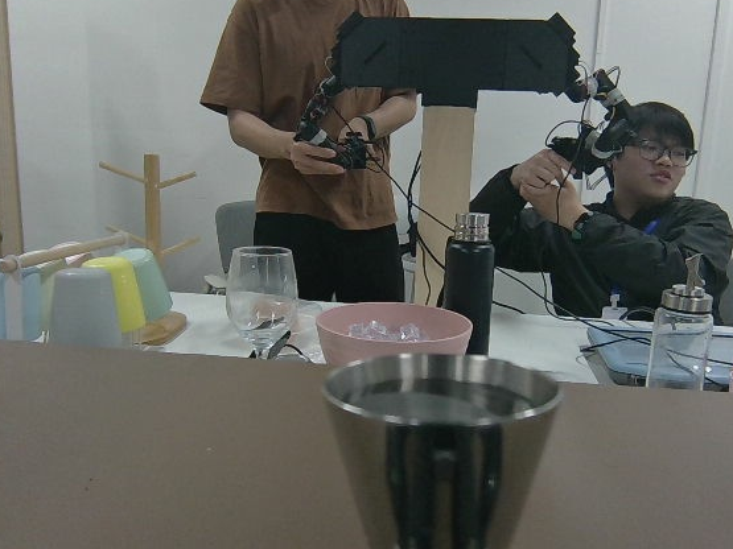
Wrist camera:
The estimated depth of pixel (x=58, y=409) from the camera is 45.9 centimeters.
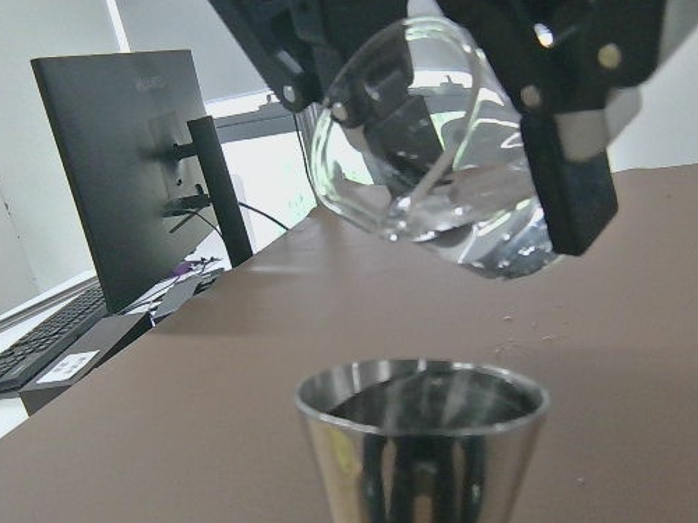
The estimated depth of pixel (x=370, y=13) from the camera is 16.8 centimeters.
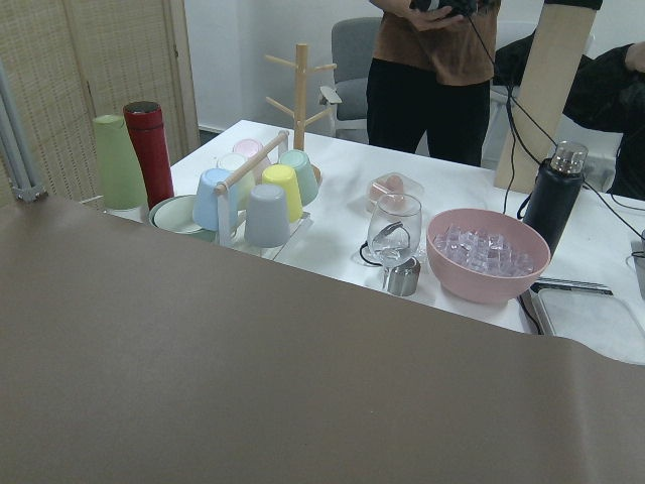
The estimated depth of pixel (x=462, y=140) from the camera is 148.2 centimeters.
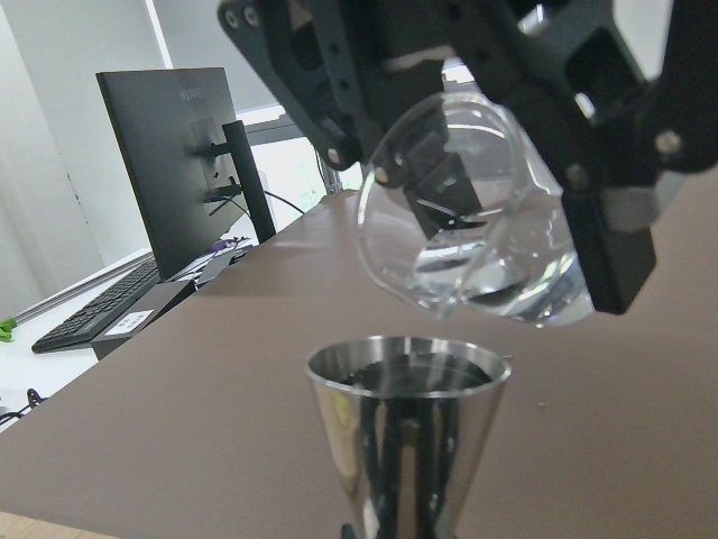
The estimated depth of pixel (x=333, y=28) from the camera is 12.8 centimeters.
